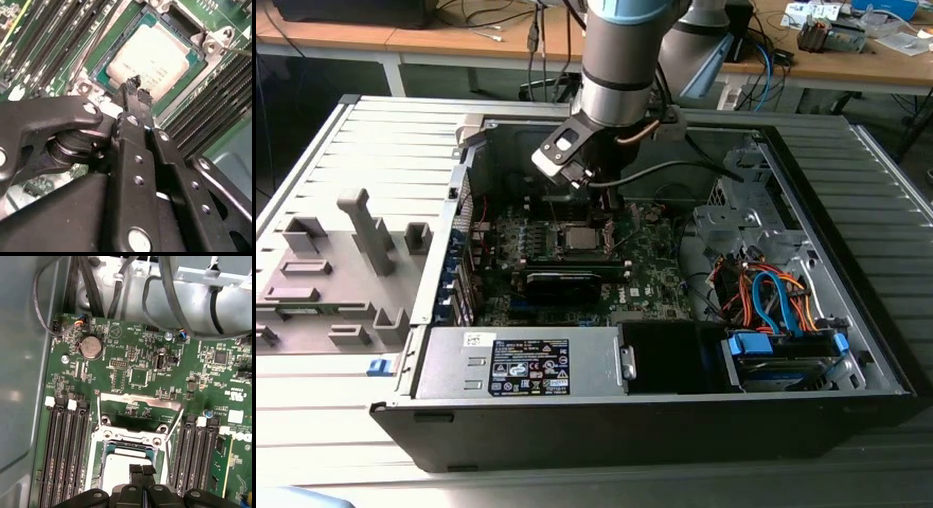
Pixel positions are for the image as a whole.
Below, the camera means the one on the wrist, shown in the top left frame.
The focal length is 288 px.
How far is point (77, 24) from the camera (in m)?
0.174
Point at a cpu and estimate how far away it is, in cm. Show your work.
Position in the image: (154, 58)
Opposite edges: (125, 44), (175, 84)
Size in the image = sqrt((175 - 125)^2 + (84 - 44)^2) = 64 px
Physical size ≈ 4.3 cm
Distance from the camera = focal length * physical size / size in the image = 288 * 4.3 / 64 = 19.3 cm
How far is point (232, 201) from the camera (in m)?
0.104
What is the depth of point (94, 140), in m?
0.112
